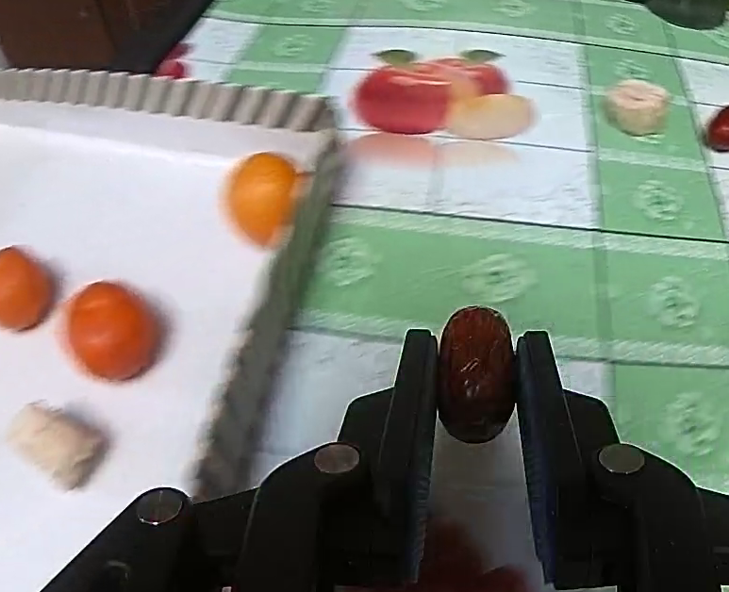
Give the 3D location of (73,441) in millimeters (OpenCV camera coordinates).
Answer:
(-89, 46, 157)

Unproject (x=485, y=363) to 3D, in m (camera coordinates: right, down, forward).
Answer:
(0.023, 0.013, 0.113)

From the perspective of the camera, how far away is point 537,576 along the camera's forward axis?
0.149 meters

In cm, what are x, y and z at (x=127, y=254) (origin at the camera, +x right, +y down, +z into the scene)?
(-9.5, -1.3, 21.8)

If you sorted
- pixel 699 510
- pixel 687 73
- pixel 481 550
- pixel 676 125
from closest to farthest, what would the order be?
pixel 699 510 < pixel 481 550 < pixel 676 125 < pixel 687 73

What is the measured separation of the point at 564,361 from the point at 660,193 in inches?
3.79

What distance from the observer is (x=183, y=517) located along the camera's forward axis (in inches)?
2.92

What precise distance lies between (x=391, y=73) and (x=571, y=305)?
16.1cm

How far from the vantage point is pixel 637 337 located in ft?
0.616

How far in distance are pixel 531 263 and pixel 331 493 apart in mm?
154

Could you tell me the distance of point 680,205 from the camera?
0.219 metres

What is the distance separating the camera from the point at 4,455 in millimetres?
172

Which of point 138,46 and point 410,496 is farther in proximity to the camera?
point 138,46

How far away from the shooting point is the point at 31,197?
9.42 inches

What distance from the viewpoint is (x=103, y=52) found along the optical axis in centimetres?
131.8

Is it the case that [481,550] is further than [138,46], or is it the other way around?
[138,46]

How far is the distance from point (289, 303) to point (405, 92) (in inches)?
5.44

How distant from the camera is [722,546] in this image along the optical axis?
0.063 meters

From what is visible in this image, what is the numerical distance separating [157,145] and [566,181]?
18.2cm

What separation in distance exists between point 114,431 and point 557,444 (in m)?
0.148

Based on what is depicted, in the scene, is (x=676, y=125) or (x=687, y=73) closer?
(x=676, y=125)

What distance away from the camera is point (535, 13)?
1.024 feet

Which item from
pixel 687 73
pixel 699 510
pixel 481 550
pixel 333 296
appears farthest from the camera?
pixel 687 73
